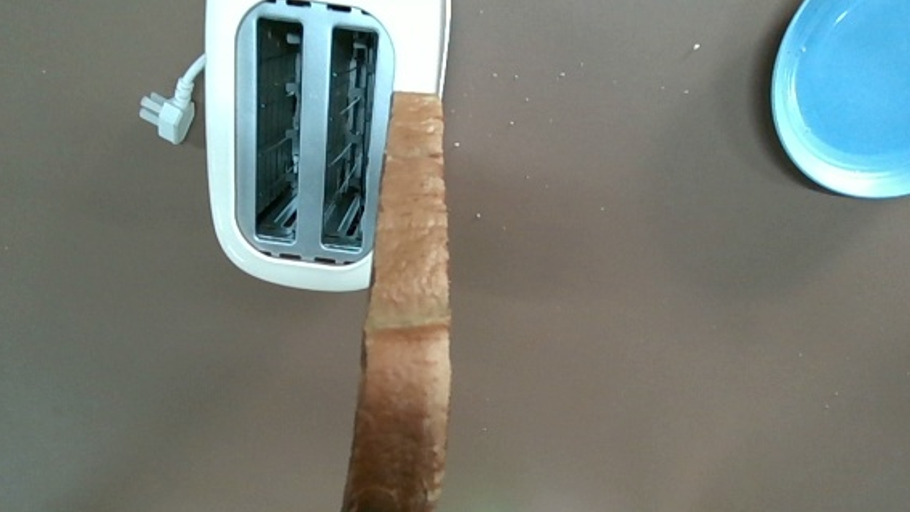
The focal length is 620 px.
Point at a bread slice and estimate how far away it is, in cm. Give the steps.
Position in the image: (397, 463)
Edge pixels: (366, 320), (447, 330)
Apparent size = √((447 - 366)² + (330 - 320)²) = 82 px
True size ≈ 1.7 cm
Depth = focal length · true size / apparent size = 620 · 1.7 / 82 = 12.9 cm
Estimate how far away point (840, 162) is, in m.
0.496
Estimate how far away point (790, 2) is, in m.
0.463
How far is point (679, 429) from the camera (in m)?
0.624
